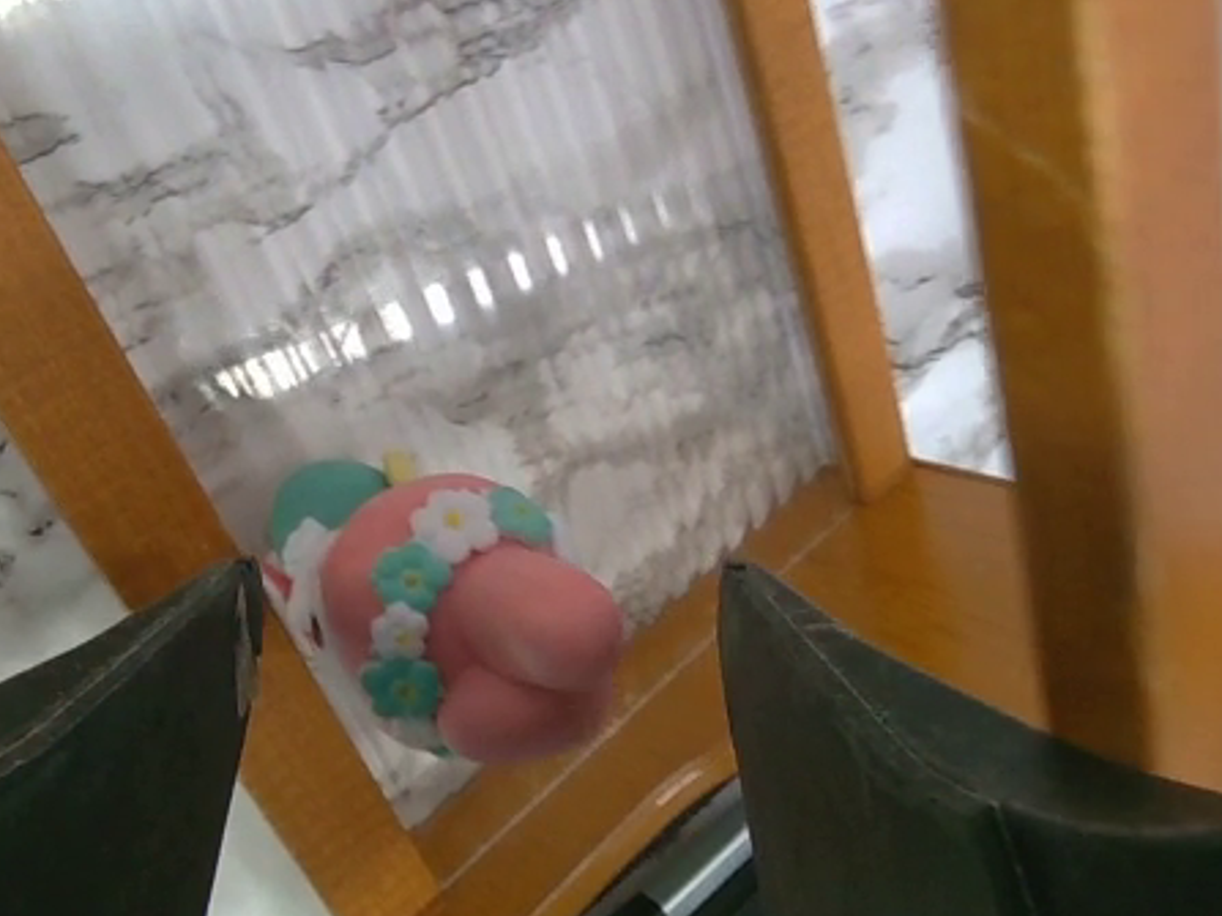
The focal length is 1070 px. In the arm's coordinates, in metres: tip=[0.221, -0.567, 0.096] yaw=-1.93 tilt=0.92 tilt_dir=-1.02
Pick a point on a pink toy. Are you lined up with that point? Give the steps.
Pink toy: pixel (436, 586)
Going straight down, the gripper lands at: (486, 591)
Error right in the image ≈ -0.007 m
Error up in the image ≈ 0.003 m
Image right, in the arm's axes = (cos(yaw), sin(yaw)) = (cos(-1.93), sin(-1.93)) = (-0.352, -0.936)
Image up, in the arm's axes = (-sin(yaw), cos(yaw)) = (0.936, -0.352)
Move = error right × image right + error up × image up = -0.007 × (-0.352, -0.936) + 0.003 × (0.936, -0.352) = (0.005, 0.005) m
New position = tip + move = (0.221, -0.567) + (0.005, 0.005) = (0.226, -0.562) m
Length of the move = √(0.005² + 0.005²) = 0.007 m
Lined up (within 0.02 m)? 0.007 < 0.02, so yes
